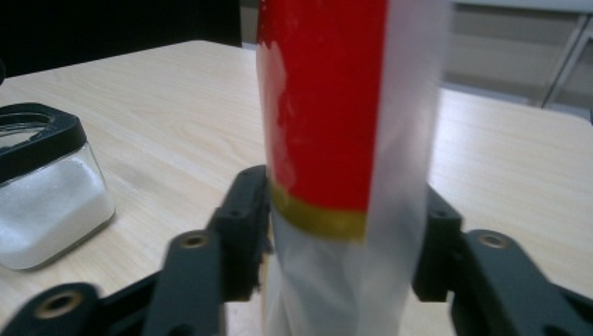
Q: So is pixel (583, 206) further from the camera than 20 inches, would you say?
A: No
Q: Please determine how far apart pixel (228, 21) and pixel (246, 214) are. Reply in plain English.
A: The estimated distance from pixel (246, 214) to pixel (228, 21) is 59.2 inches.
Q: need distance pixel (129, 182) to pixel (504, 147)
Reply in plain English.
A: A string stretched from pixel (129, 182) to pixel (504, 147) would measure 15.5 inches.
Q: Can you measure pixel (181, 286) to pixel (575, 98)? Reply in plain English.
A: A string stretched from pixel (181, 286) to pixel (575, 98) would measure 71.1 inches.
Q: does pixel (129, 182) sit closer to the lens than pixel (575, 98) does
A: Yes
Q: What's the depth of pixel (504, 147) in this frame? Reply in plain English.
A: In this image, the depth of pixel (504, 147) is roughly 13.3 inches.
Q: what depth is pixel (228, 21) at
Reply in plain English.
A: The camera depth at pixel (228, 21) is 54.4 inches.
